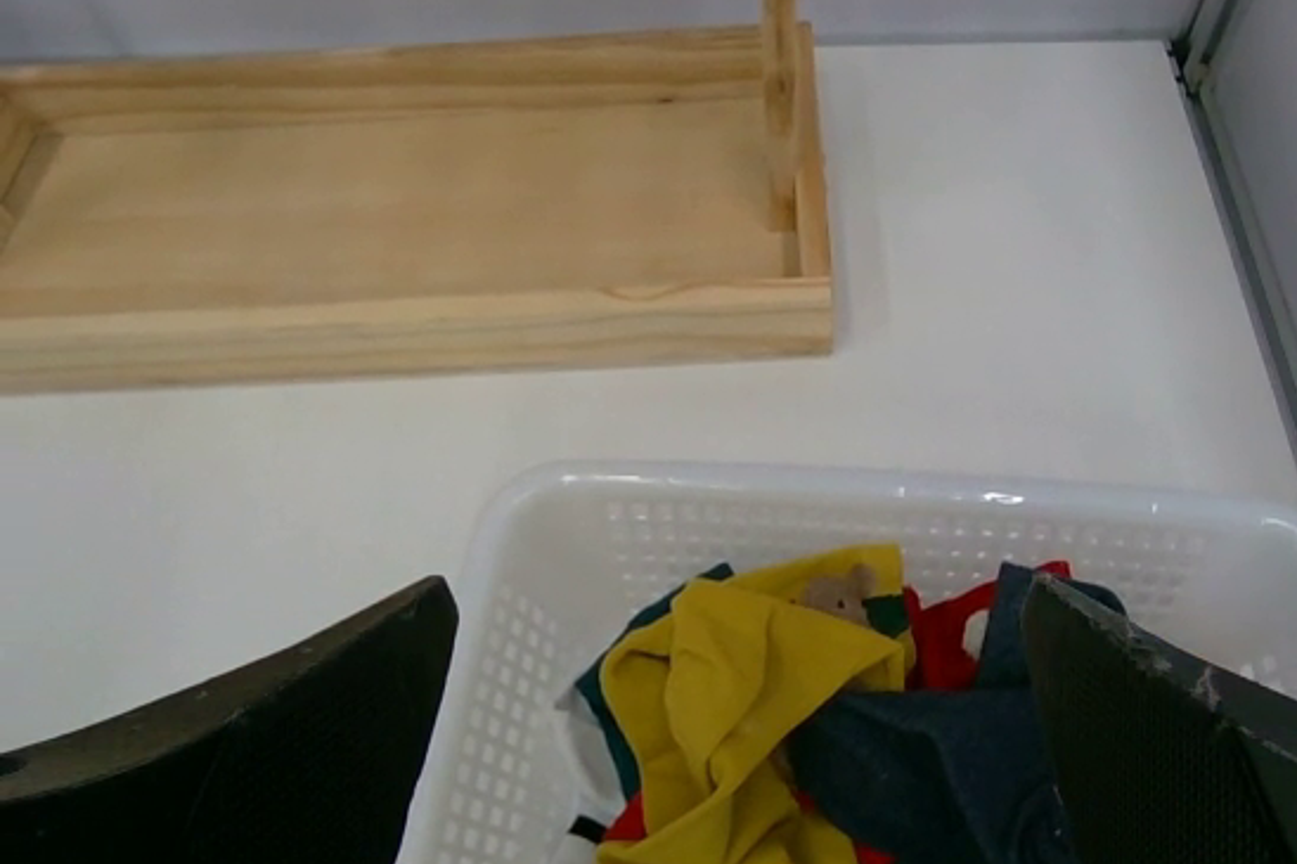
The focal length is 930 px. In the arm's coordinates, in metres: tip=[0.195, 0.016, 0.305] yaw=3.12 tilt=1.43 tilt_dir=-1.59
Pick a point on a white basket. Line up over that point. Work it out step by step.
White basket: pixel (1248, 588)
Spot straight below the gripper: (769, 841)
Gap right in the picture: about 0.196 m
Gap up in the picture: about 0.093 m
Picture right, in the arm's axes = (cos(yaw), sin(yaw)) = (cos(3.12), sin(3.12)) = (-1.000, 0.022)
Picture up, in the arm's axes = (-sin(yaw), cos(yaw)) = (-0.022, -1.000)
Move = gap right * picture right + gap up * picture up = 0.196 * (-1.000, 0.022) + 0.093 * (-0.022, -1.000) = (-0.198, -0.089) m
Target = tip + move = (0.195, 0.016) + (-0.198, -0.089) = (-0.003, -0.073) m
Length of the move = sqrt((-0.198)^2 + (-0.089)^2) = 0.217 m
Lined up to begin with (within 0.02 m)? 0.217 >= 0.02, so no
